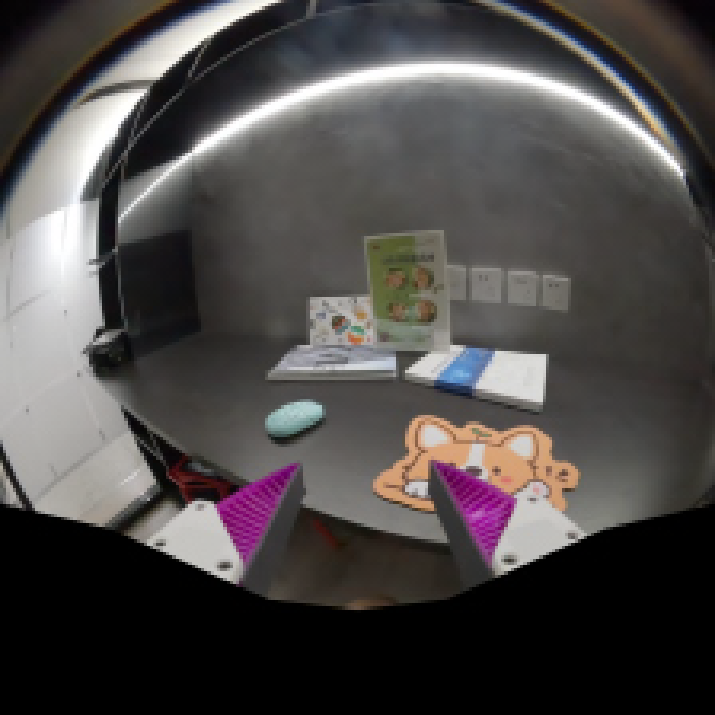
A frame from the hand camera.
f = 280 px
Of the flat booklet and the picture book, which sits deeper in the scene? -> the flat booklet
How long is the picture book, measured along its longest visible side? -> about 303 mm
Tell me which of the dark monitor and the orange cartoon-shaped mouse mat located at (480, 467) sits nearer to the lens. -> the orange cartoon-shaped mouse mat
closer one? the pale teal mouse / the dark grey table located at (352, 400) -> the pale teal mouse
